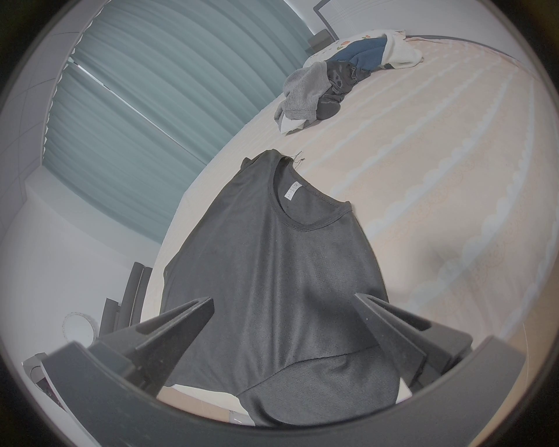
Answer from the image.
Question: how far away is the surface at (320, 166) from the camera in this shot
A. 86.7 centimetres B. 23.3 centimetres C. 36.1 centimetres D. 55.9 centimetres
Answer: B

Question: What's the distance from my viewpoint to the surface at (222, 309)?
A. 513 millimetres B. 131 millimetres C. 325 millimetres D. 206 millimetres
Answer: D

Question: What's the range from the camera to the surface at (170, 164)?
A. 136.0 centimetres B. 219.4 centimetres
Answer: A

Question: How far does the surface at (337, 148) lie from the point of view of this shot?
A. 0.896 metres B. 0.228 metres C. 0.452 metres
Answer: B

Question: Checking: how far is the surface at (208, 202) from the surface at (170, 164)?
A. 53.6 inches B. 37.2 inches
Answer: A

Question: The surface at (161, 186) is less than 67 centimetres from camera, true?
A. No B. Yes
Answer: A

